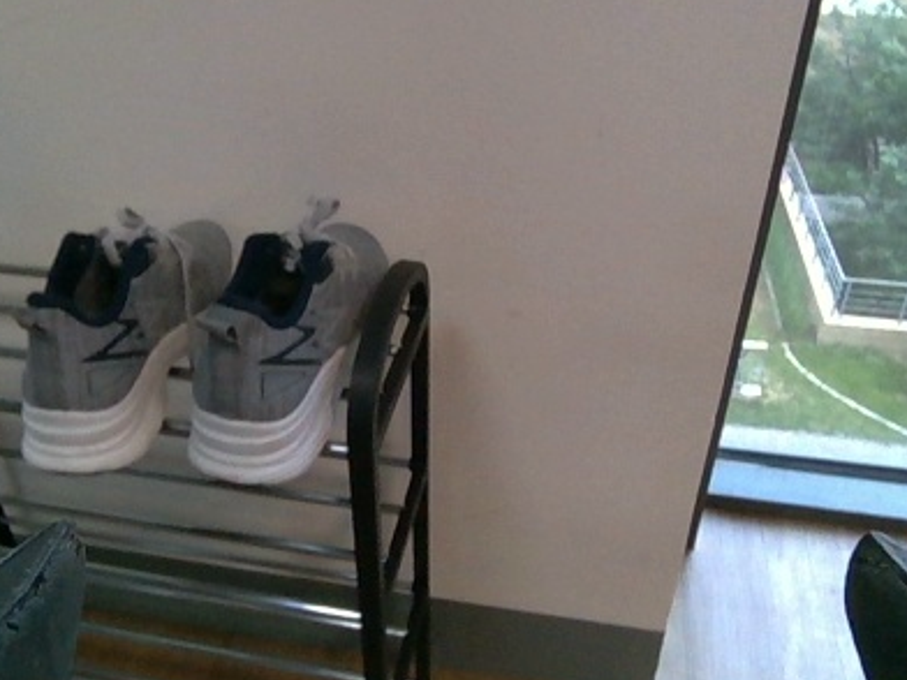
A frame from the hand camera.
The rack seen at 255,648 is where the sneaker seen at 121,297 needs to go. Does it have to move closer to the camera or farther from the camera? farther
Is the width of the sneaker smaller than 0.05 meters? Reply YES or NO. NO
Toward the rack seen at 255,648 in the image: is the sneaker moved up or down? down
